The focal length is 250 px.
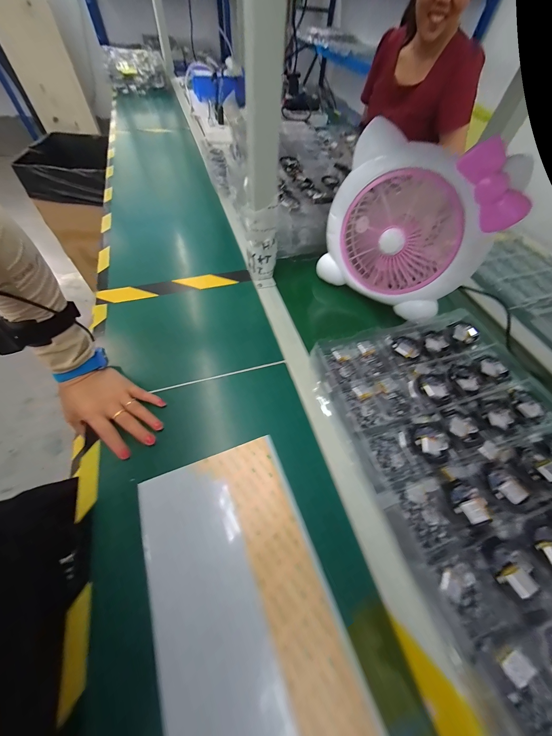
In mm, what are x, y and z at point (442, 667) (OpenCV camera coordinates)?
(156, 282, 235)

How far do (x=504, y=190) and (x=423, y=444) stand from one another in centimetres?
34.1

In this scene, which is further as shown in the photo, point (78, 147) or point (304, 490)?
point (78, 147)

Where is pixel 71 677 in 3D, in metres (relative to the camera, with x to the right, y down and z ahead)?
(-0.178, 0.270, 0.218)

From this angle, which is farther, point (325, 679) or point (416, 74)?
point (416, 74)

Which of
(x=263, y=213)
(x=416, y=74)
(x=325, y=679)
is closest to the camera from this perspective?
(x=325, y=679)

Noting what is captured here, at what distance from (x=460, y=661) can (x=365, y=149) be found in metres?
0.625

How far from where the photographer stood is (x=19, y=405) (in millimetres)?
1089

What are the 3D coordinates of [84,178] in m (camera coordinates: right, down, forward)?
(-0.792, -0.784, 1.034)

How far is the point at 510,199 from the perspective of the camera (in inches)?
12.65

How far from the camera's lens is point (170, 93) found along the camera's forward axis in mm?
1281

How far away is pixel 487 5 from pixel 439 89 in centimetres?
102.4

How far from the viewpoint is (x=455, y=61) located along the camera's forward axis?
2.743ft

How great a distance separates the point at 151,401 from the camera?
355mm

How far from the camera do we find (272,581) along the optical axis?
0.266m

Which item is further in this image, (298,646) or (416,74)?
(416,74)

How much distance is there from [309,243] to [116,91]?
5.107 ft

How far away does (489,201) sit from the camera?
1.085 feet

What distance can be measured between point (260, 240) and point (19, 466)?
1.301 meters

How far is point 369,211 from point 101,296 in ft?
1.813

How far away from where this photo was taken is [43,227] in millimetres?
1243

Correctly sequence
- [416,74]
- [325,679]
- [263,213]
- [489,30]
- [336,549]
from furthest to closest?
1. [489,30]
2. [416,74]
3. [263,213]
4. [336,549]
5. [325,679]

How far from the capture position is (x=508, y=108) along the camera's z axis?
1.370 ft
